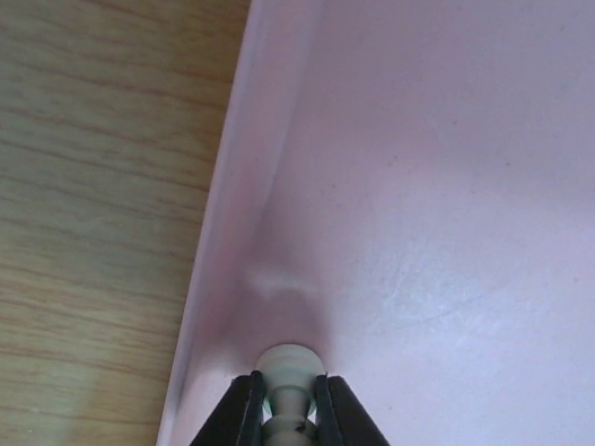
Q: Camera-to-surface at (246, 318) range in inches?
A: The surface at (246, 318) sits about 3.7 inches away.
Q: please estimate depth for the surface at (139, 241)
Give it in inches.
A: Its depth is about 3.5 inches.
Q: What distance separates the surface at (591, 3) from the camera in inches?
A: About 2.7 inches from the camera.
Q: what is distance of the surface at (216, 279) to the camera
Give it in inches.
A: It's roughly 3.5 inches from the lens.
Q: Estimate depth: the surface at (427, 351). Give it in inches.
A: I'd say 3.9 inches.
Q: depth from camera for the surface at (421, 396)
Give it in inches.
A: Its depth is about 4.2 inches.
